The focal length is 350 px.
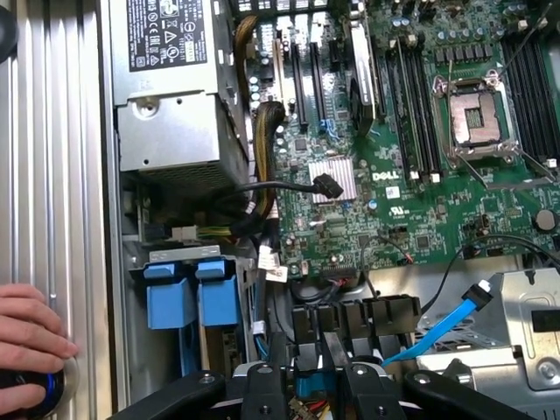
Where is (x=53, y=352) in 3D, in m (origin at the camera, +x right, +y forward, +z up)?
(-0.218, 0.329, -0.134)

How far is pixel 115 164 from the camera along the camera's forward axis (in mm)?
208

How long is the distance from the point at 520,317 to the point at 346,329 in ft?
0.418

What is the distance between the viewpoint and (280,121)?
0.974 ft

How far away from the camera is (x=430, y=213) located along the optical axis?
0.344m

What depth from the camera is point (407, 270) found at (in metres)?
0.352

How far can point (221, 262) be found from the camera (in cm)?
20.7

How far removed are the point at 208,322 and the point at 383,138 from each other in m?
0.256

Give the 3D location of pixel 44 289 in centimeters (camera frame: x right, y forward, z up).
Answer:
(-25.6, 37.1, -8.2)

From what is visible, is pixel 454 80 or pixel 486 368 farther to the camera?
pixel 454 80

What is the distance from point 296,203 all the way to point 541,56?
301mm

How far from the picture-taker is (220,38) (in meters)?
0.245

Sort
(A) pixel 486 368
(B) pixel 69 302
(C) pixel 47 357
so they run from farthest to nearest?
(B) pixel 69 302, (C) pixel 47 357, (A) pixel 486 368

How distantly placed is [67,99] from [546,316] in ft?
1.658

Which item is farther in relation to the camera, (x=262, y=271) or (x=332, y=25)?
(x=332, y=25)

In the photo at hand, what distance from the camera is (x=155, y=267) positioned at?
0.686 ft

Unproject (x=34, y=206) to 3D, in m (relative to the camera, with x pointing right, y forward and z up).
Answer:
(-0.276, 0.384, 0.009)

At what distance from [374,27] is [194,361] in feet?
1.208

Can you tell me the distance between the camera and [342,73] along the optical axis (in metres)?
0.366

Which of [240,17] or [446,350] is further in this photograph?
[240,17]

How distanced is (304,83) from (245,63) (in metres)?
0.066

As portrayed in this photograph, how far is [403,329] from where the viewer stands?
259 mm

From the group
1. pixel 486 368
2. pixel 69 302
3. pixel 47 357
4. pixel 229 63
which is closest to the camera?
pixel 486 368
